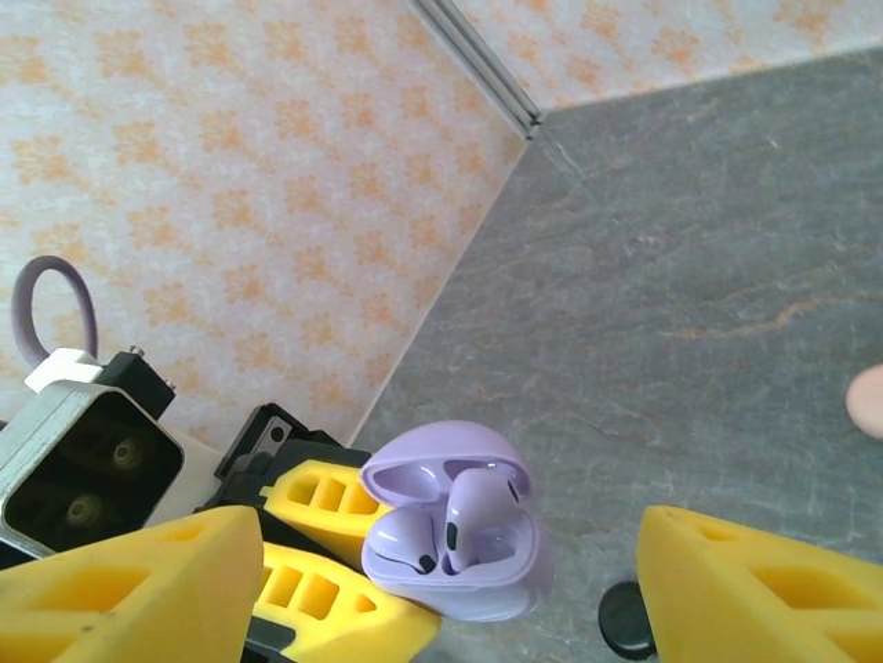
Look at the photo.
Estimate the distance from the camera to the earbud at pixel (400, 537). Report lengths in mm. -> 136 mm
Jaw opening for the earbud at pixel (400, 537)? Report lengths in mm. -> 17 mm
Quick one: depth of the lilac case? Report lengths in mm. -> 140 mm
